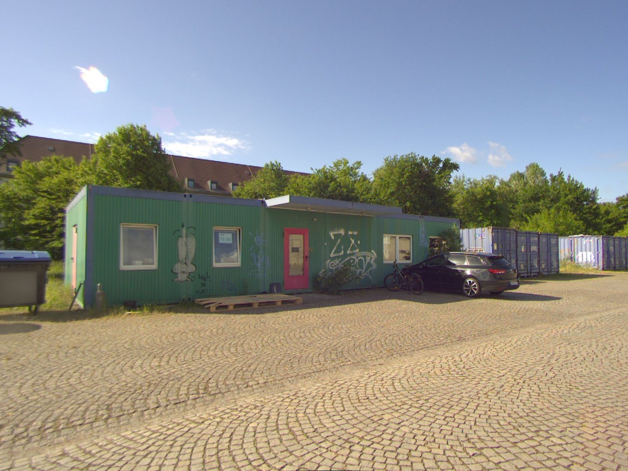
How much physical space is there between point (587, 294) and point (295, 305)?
384 inches

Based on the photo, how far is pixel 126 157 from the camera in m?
32.6

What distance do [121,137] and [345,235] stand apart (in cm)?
2718

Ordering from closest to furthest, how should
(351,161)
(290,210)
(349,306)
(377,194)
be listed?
(349,306) → (290,210) → (377,194) → (351,161)

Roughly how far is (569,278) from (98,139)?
35.7 metres

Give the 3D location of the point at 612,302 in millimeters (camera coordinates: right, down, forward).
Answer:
(8661, 1861, 10773)

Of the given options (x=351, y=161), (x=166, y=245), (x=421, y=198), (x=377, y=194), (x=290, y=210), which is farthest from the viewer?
(x=351, y=161)

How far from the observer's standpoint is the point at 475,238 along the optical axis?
2053 centimetres

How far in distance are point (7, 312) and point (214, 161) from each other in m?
71.6

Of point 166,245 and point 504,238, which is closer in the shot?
point 166,245

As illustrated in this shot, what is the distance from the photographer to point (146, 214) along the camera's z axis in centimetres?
1055

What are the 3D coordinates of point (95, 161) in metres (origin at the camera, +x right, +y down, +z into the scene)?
(-19.62, -6.40, 35.84)

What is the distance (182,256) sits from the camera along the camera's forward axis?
11.1 meters

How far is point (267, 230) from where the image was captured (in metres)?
12.7

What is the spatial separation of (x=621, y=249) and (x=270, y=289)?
32.8 m

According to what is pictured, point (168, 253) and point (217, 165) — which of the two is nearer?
point (168, 253)

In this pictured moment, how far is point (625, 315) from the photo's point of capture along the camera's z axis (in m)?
8.33

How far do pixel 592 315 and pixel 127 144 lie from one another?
112 ft

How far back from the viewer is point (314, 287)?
13.6 metres

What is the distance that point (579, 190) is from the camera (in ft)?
225

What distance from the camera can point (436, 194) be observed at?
45848 millimetres

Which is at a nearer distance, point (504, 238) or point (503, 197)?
point (504, 238)

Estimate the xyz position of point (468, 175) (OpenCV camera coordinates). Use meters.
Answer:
(23.38, -8.74, 57.40)
